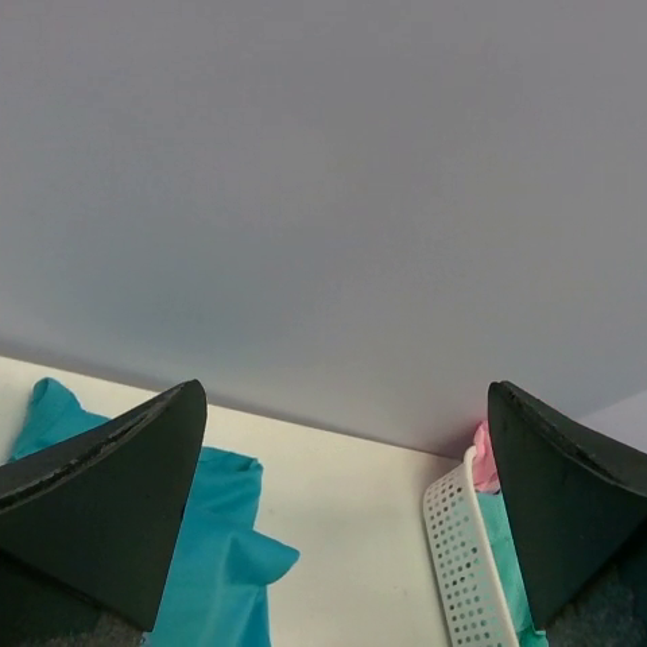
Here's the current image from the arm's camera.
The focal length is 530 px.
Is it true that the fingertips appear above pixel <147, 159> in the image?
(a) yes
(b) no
b
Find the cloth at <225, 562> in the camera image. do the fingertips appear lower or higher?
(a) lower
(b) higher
b
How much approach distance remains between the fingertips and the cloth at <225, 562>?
21 millimetres.
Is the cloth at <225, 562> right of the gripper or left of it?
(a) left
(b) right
a
